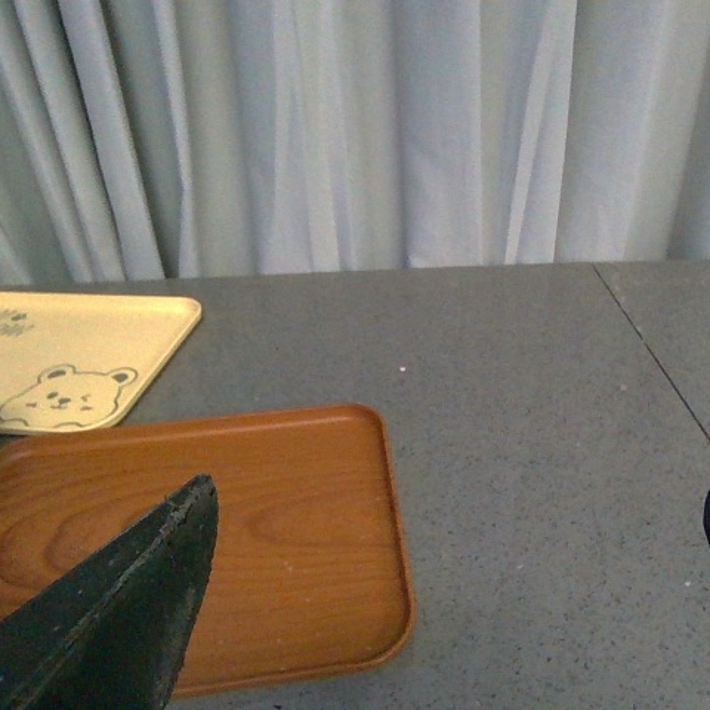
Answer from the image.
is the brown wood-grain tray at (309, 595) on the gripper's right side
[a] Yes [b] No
[b] No

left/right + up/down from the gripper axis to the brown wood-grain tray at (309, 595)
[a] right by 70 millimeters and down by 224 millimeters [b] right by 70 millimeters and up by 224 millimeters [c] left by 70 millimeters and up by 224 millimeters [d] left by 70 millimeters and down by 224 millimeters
[d] left by 70 millimeters and down by 224 millimeters

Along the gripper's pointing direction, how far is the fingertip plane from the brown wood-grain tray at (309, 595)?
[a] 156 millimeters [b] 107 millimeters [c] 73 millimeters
[a] 156 millimeters

